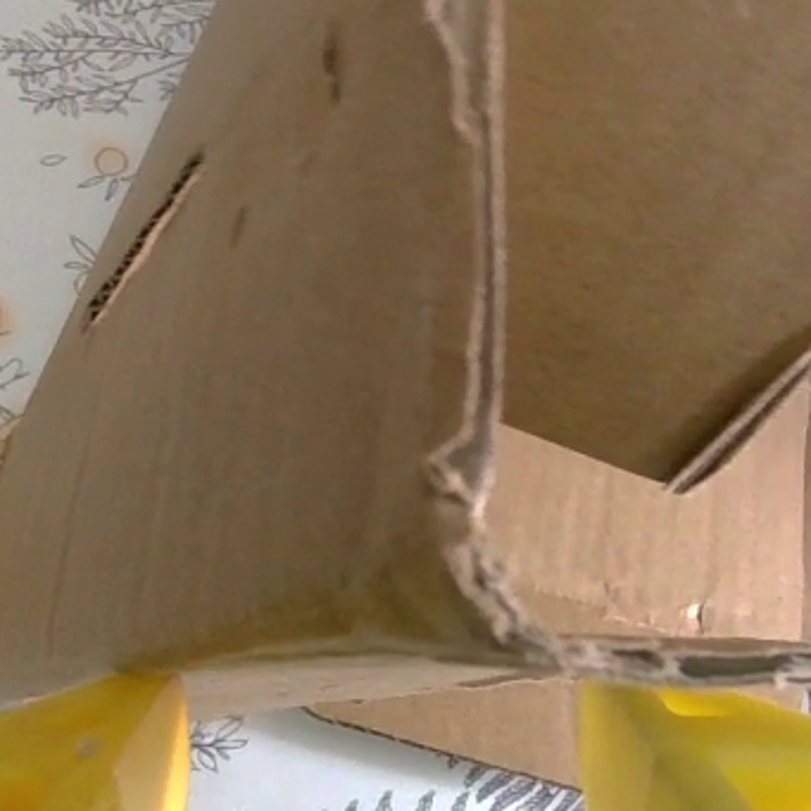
From the viewpoint of this photo, the cardboard at (581, 101) is 3 inches away.
Going by the hand-eye camera, the hand must shift toward the cardboard at (581, 101) up.
